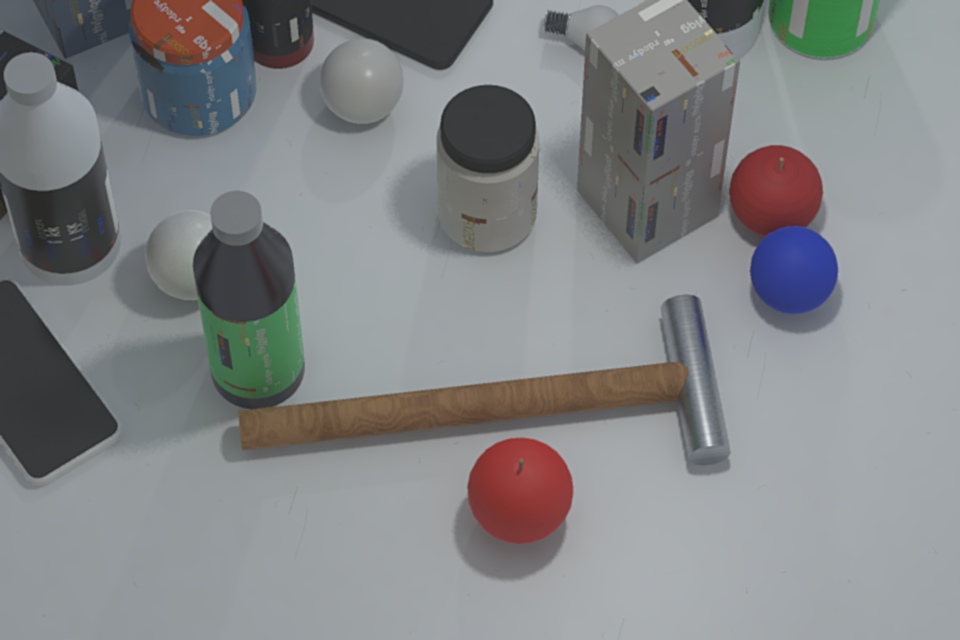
**Question:** Find the depth of the bottle at pixel column 55, row 176. Reply in plain English.
**Answer:** The distance from the camera to the bottle at pixel column 55, row 176 is 1.69 meters.

**Question:** I'm wondering how far the jar at pixel column 487, row 168 is from the ball at pixel column 361, row 81. Reply in plain English.
**Answer:** As the crow flies, the ball at pixel column 361, row 81 to the jar at pixel column 487, row 168 is 0.14 meters.

**Question:** What's the depth to the jar at pixel column 487, row 168? Reply in plain English.
**Answer:** The distance from the camera to the jar at pixel column 487, row 168 is 1.72 meters.

**Question:** What depth would a depth sensor at the camera report for the ball at pixel column 361, row 81? Reply in plain English.
**Answer:** The z-distance from the camera to the ball at pixel column 361, row 81 is 1.82 meters.

**Question:** Estimate depth: the spot at pixel column 792, row 310. Reply in plain English.
**Answer:** Along the camera's viewing axis, the spot at pixel column 792, row 310 is 1.76 meters out.

